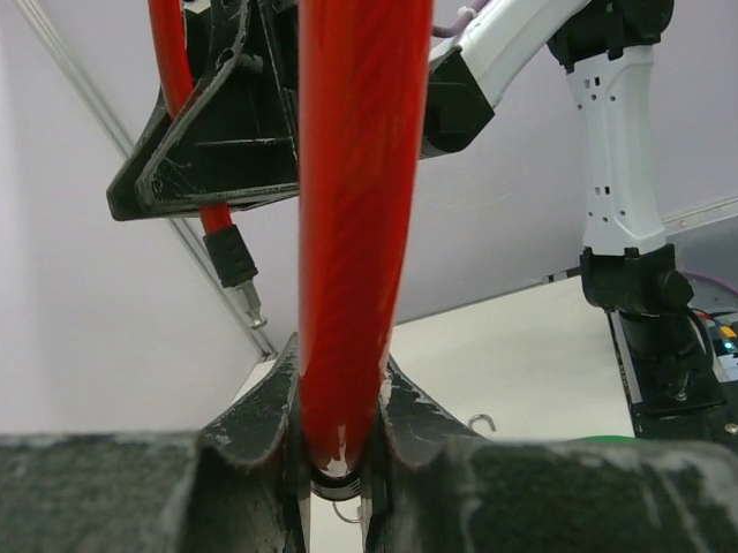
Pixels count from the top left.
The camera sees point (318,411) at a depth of 86 millimetres.
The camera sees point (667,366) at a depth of 547 millimetres.
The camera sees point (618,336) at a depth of 634 millimetres.
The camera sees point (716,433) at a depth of 468 millimetres.
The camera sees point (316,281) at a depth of 70 millimetres.
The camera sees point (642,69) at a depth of 469 millimetres.
